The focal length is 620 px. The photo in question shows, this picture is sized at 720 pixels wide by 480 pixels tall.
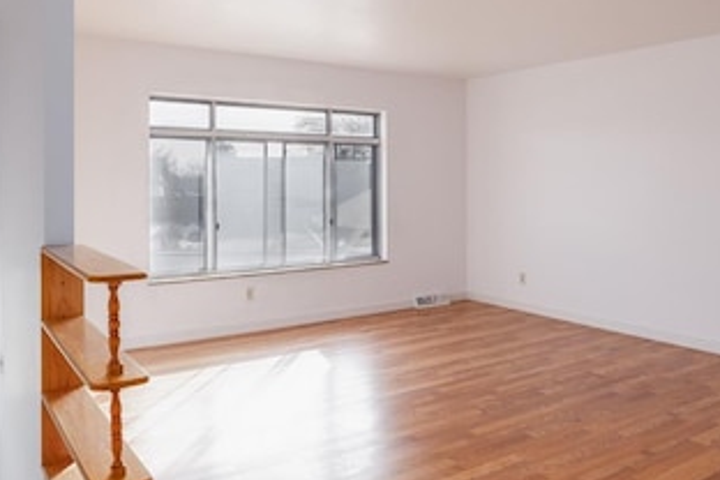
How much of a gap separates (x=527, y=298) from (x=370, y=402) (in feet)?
10.5

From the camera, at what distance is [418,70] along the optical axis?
647 centimetres

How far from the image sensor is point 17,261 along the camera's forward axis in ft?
11.0

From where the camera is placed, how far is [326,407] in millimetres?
3981

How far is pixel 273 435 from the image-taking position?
3.56 meters

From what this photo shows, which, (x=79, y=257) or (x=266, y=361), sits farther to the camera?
(x=266, y=361)

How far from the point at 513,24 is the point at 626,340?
9.60ft

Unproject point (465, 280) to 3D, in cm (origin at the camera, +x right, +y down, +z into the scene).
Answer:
(120, 44, 740)

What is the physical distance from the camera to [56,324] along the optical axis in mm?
2638

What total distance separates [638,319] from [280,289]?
3.25 metres

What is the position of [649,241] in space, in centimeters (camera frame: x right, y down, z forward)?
(252, -2, 566)

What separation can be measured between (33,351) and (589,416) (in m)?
3.10

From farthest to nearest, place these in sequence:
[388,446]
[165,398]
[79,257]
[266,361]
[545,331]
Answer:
[545,331], [266,361], [165,398], [388,446], [79,257]

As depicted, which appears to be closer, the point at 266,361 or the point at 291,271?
the point at 266,361

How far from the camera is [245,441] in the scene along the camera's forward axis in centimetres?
346

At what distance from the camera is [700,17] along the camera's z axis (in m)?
4.47

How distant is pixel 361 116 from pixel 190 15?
106 inches

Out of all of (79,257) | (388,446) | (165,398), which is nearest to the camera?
(79,257)

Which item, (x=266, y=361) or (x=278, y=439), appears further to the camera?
(x=266, y=361)

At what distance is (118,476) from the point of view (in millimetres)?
1961

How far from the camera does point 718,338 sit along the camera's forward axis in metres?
5.28

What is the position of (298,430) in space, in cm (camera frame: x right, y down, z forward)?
(-36, 106, 362)

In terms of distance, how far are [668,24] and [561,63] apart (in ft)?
5.03
